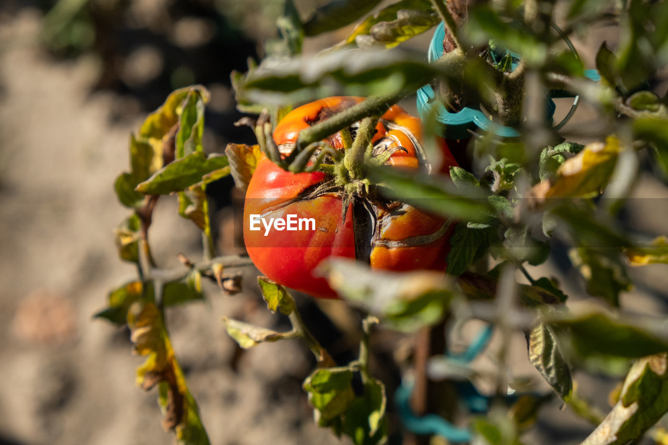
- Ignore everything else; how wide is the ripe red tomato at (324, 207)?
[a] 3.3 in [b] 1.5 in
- [a] 3.3 in
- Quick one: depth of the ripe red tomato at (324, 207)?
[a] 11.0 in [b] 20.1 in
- [a] 11.0 in
